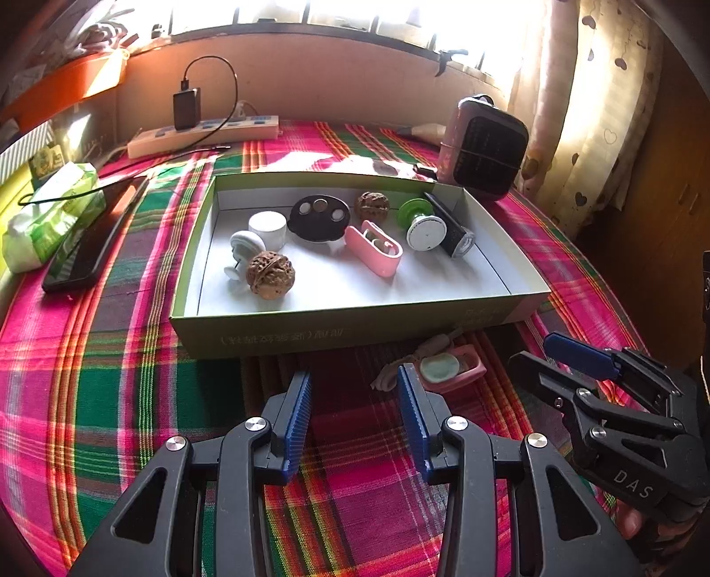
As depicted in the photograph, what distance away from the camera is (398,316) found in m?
0.13

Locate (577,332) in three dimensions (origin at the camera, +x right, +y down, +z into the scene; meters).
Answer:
(0.218, 0.030, 0.202)

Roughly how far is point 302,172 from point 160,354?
17.1 cm

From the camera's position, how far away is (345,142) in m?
0.39

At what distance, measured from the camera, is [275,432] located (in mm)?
75

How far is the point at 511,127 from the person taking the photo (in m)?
0.25

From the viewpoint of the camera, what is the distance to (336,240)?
205mm

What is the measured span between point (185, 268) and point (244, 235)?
0.04 m

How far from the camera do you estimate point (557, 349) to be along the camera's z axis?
143mm

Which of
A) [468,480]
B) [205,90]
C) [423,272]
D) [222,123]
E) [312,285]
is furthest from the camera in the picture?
[205,90]

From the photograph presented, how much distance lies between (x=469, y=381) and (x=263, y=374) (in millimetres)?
107

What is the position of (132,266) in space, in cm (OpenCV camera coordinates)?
(-16.6, -2.6, 15.3)

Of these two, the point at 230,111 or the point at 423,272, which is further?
the point at 230,111

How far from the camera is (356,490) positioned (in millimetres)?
102

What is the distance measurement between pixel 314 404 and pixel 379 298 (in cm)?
8.0

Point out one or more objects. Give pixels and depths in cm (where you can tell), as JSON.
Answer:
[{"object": "shallow green box", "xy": [355, 331], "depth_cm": 13.4}, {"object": "plaid tablecloth", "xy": [111, 391]}, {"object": "small pink case", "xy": [473, 371], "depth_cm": 13.1}]

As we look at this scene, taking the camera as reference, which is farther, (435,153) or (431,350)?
(435,153)

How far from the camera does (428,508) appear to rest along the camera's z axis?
99mm
